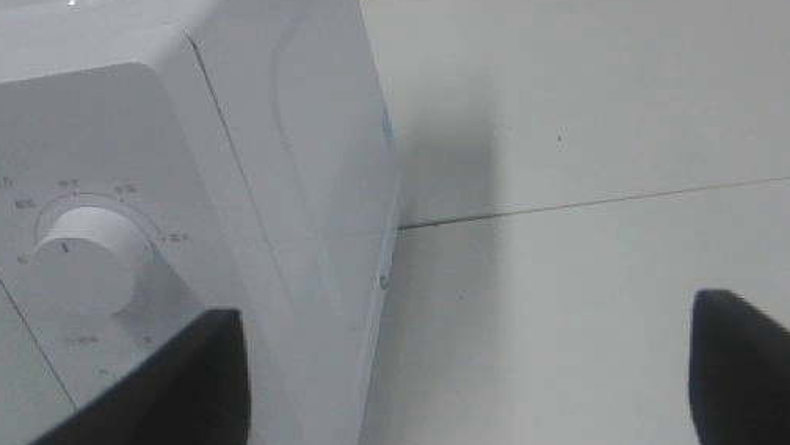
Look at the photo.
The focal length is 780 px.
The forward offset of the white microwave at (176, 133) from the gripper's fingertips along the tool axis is 6.0 in.
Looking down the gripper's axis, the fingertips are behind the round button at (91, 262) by 5.6 in.
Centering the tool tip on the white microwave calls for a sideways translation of 3.7 in left.
